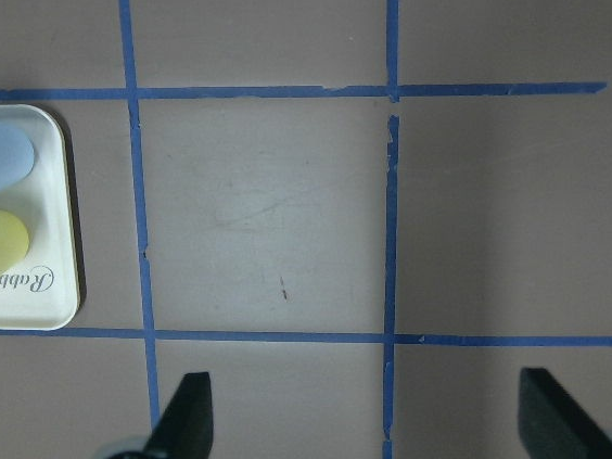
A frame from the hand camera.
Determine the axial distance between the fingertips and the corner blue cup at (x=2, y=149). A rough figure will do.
roughly 0.27 m
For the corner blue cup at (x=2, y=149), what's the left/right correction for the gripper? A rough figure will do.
left by 0.29 m
